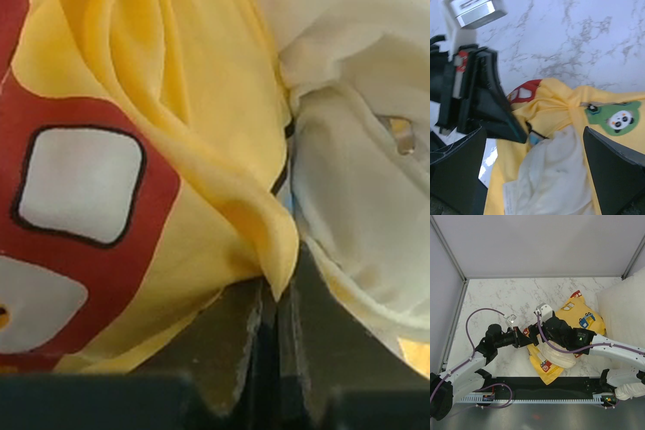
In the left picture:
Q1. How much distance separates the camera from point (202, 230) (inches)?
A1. About 4.8 in.

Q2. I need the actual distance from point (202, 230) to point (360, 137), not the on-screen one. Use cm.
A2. About 6.1 cm.

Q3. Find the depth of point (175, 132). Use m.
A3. About 0.127 m.

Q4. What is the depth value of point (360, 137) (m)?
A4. About 0.164 m.

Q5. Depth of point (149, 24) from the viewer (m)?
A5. About 0.131 m.

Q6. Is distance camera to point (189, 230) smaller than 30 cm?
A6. Yes.

